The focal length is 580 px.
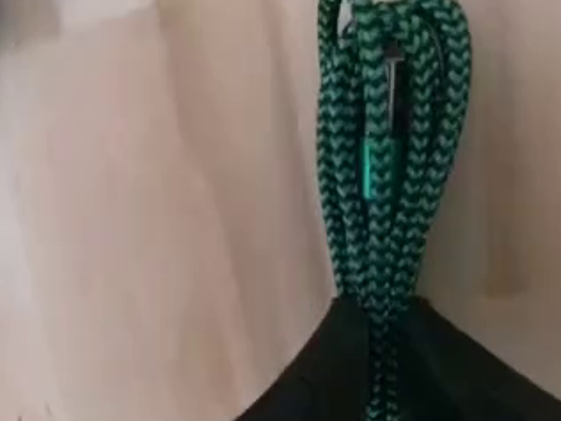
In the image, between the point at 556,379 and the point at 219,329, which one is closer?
the point at 556,379

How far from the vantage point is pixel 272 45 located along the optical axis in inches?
4.10

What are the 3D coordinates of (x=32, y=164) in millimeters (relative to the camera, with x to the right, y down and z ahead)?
(-51, -10, 125)

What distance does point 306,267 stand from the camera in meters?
0.107

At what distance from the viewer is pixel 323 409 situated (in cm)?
6.4

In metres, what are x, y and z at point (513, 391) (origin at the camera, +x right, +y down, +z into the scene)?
(0.028, 0.022, 0.065)

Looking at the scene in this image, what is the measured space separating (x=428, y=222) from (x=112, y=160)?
6.4 cm

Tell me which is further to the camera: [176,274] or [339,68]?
[176,274]

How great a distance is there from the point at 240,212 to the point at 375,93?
3.5cm

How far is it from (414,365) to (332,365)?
0.013 m

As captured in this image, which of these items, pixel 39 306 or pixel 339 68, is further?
pixel 39 306

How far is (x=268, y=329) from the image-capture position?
11.1 centimetres

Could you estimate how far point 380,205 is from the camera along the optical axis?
9.3cm

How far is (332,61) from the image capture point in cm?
9.5

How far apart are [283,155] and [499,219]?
0.131ft

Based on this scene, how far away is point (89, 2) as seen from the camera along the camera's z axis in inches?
4.55

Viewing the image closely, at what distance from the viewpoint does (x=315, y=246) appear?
0.348 feet

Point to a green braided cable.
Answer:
[391, 116]
